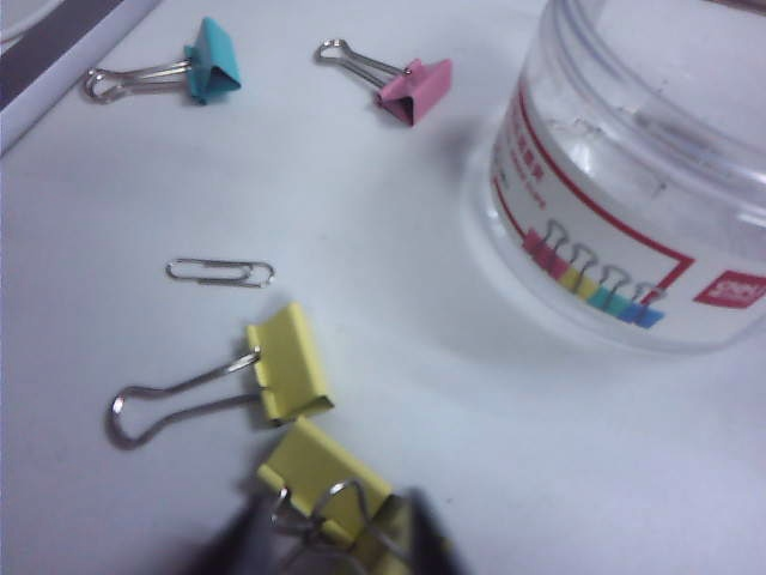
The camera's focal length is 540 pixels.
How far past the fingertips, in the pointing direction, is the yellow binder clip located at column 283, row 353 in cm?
4.2
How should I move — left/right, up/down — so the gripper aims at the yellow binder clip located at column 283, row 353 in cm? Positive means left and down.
1.8, -0.2
